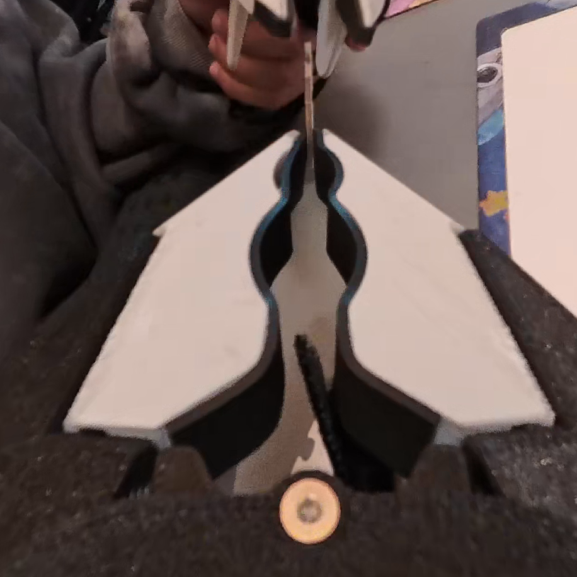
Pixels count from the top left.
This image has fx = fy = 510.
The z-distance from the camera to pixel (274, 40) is 9.0 in.
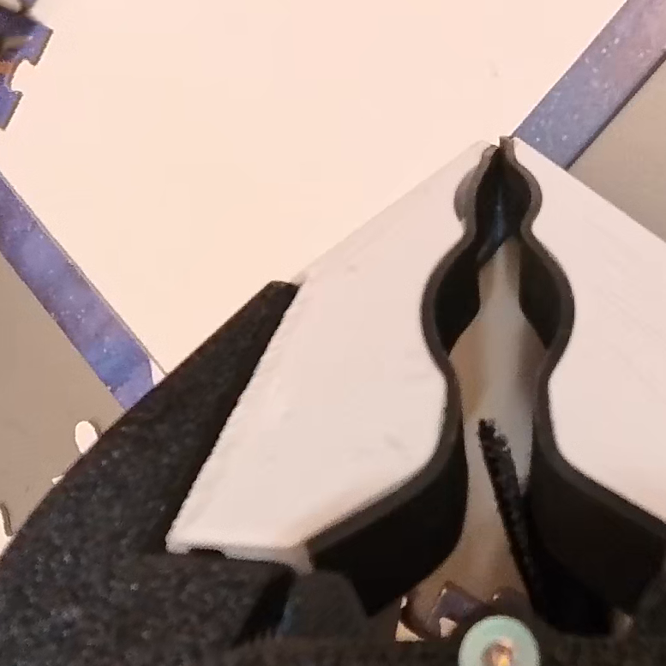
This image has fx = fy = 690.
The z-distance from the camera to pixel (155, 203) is 7.6 in.
